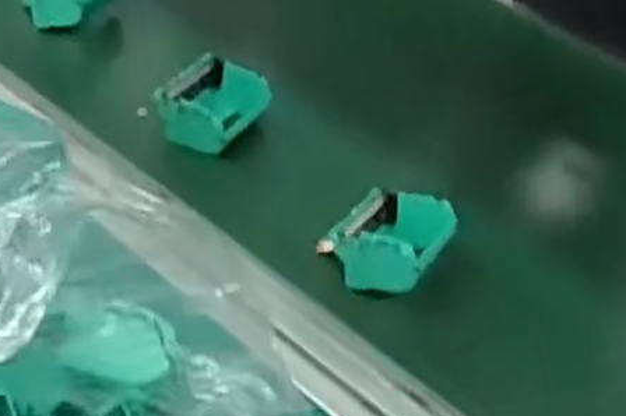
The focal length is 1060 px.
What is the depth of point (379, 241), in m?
0.64
